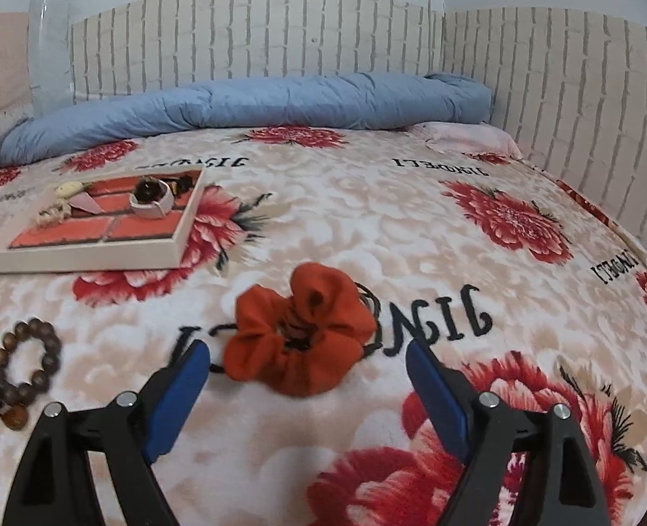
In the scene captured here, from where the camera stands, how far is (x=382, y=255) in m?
0.301

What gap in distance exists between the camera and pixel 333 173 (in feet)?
1.548

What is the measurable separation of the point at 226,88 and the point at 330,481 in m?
0.984

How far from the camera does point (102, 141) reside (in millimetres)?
661

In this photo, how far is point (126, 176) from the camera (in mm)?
390

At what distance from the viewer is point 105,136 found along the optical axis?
0.655m

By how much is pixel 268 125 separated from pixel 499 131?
31.56 inches

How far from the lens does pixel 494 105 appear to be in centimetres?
85.8

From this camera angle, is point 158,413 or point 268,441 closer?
point 158,413

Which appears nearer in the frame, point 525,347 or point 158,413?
point 158,413

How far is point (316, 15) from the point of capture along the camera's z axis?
90.1 cm

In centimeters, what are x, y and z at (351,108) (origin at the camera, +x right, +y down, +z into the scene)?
(9.2, -47.7, 79.6)

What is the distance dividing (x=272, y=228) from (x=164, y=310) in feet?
0.535

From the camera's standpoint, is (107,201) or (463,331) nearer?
(463,331)

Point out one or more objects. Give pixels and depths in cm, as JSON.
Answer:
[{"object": "bed", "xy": [352, 216], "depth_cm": 36.4}, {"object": "orange scrunchie", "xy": [301, 333], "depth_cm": 17.9}]

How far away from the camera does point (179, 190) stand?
386 millimetres

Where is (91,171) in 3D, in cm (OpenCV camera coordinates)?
(-53.8, -21.5, 48.5)

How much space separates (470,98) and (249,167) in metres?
0.811
